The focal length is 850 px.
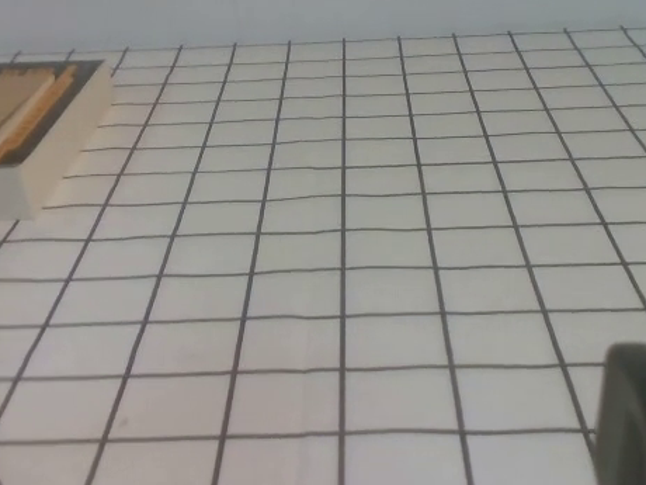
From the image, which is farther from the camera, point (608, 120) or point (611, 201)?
point (608, 120)

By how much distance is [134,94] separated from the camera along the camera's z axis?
67.0 centimetres

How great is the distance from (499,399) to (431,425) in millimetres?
32

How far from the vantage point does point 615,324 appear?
1.272 feet

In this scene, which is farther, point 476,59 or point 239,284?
point 476,59

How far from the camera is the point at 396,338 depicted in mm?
388

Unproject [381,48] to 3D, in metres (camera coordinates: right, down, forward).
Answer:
(0.050, -0.166, 0.726)

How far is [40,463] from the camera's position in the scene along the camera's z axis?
334mm

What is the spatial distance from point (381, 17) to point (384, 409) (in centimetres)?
47.7

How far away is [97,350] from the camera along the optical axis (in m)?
0.393

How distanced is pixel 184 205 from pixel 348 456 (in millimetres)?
229

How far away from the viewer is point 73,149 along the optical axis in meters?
0.569

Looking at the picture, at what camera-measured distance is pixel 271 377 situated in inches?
14.54

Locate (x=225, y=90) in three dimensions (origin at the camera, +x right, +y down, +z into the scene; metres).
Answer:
(-0.076, -0.119, 0.664)

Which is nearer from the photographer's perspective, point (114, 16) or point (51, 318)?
point (51, 318)

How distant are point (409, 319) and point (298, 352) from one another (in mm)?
56

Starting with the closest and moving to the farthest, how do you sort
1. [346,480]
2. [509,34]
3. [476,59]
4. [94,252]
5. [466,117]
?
[346,480] < [94,252] < [466,117] < [476,59] < [509,34]

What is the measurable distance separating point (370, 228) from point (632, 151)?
0.188 meters

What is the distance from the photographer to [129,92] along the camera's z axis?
673 mm

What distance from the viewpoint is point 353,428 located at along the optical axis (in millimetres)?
340

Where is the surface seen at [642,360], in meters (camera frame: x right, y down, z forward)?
(0.040, 0.015, 0.106)

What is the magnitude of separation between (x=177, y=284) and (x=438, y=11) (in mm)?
415

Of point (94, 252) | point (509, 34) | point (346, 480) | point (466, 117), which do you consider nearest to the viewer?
point (346, 480)
